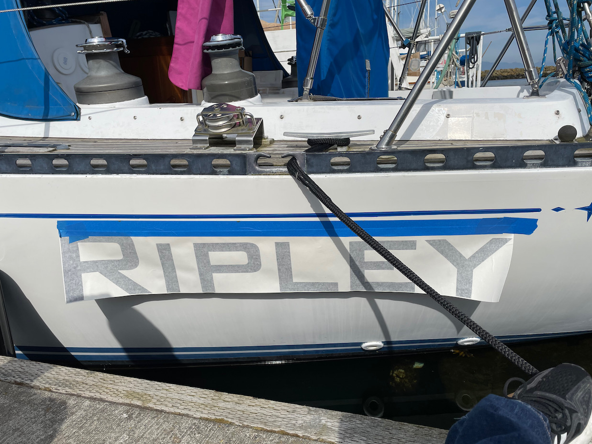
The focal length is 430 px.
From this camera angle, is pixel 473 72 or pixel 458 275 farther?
pixel 473 72

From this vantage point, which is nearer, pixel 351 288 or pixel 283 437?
pixel 283 437

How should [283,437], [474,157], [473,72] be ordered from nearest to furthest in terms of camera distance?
[283,437]
[474,157]
[473,72]

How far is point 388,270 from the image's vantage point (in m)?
2.25

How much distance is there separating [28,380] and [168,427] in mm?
800

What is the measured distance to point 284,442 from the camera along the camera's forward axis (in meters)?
1.67

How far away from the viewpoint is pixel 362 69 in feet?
11.4

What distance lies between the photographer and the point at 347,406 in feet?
9.04

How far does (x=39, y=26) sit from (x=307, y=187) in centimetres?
258

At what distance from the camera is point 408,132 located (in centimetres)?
240

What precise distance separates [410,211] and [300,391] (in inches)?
57.5

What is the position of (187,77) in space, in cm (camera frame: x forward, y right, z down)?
(279, -70, -93)

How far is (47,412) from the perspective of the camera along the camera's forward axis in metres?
1.89

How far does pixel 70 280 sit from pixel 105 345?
55 cm

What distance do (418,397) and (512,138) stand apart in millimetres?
1670

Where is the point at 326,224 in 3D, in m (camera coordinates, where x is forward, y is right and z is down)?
(2.18, 0.15, 0.01)

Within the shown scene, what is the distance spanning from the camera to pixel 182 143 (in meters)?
2.49

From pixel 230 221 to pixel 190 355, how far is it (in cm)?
107

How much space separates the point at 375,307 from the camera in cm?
242

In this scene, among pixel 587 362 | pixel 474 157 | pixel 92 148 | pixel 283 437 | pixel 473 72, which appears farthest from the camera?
pixel 473 72

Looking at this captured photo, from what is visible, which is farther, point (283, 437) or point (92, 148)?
point (92, 148)

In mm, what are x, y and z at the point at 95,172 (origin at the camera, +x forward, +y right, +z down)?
(2175, -1001, -245)

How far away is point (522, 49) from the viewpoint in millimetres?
2565
